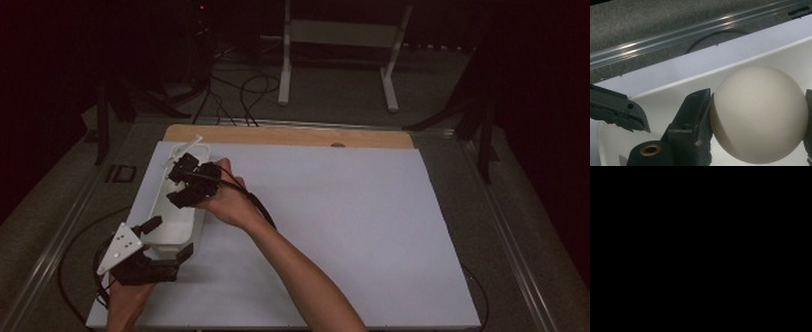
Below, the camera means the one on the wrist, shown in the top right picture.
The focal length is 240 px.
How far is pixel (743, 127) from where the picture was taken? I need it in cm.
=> 8.7
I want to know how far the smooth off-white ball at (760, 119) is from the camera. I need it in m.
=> 0.085
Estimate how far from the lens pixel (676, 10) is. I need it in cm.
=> 125.8
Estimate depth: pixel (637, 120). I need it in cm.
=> 13.4
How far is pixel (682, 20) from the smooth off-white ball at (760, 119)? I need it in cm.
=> 118.6
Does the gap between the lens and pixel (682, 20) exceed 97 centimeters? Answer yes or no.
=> yes
